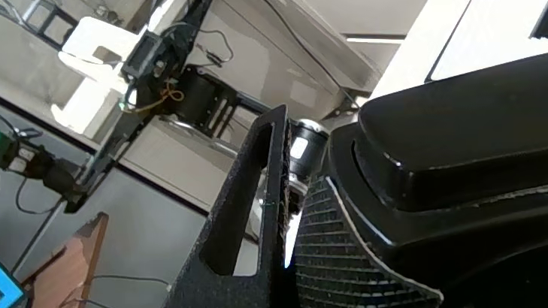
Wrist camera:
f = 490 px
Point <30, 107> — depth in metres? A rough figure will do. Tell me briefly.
Maybe 1.5 m.
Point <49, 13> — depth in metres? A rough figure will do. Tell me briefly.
Maybe 1.3 m.
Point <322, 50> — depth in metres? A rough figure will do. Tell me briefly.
Maybe 1.6 m.
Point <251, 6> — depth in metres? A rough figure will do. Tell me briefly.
Maybe 1.6 m.
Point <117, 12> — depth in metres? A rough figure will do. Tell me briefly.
Maybe 2.0 m.
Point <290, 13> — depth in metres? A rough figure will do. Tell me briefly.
Maybe 1.5 m.
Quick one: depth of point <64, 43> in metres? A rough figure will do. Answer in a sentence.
That's 1.4 m.
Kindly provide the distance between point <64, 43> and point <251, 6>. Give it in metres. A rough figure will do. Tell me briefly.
~0.6 m
